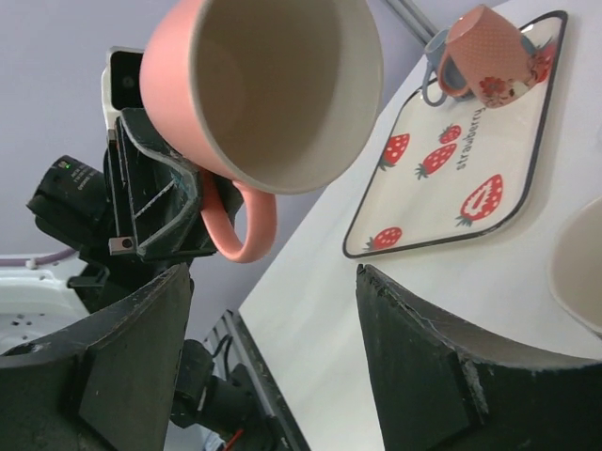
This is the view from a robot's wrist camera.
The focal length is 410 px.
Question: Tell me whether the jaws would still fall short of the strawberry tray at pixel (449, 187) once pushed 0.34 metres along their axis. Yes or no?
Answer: No.

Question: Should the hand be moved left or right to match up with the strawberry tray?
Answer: Right.

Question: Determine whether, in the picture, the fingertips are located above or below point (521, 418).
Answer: Above.

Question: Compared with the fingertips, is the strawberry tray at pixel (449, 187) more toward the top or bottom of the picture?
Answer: Top.

